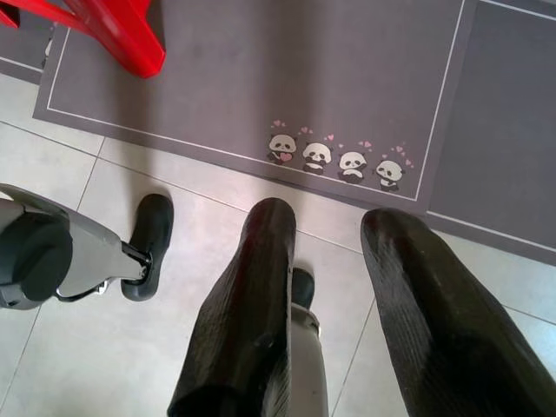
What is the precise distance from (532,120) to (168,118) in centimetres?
65.6

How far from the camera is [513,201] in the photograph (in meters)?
0.623

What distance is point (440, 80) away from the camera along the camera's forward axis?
0.624 meters

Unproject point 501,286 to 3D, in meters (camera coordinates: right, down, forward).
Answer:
(0.407, 0.149, 0.638)

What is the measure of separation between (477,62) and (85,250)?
0.688 metres

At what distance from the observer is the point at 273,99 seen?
25.12 inches

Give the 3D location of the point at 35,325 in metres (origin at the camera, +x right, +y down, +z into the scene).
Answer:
(-0.481, 0.239, 0.696)

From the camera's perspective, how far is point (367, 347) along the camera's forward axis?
25.56 inches

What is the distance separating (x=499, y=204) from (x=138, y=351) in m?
0.730

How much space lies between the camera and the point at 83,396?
27.34 inches

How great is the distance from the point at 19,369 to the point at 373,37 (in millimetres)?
936

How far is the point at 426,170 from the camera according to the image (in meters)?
0.626

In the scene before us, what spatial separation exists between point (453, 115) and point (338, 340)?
0.456 metres

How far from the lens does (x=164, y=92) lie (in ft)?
2.119

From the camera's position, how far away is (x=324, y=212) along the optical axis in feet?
2.121

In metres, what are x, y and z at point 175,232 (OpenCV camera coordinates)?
(-0.199, 0.054, 0.687)

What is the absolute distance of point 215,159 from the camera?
2.207ft

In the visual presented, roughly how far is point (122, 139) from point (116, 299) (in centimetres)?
31.5
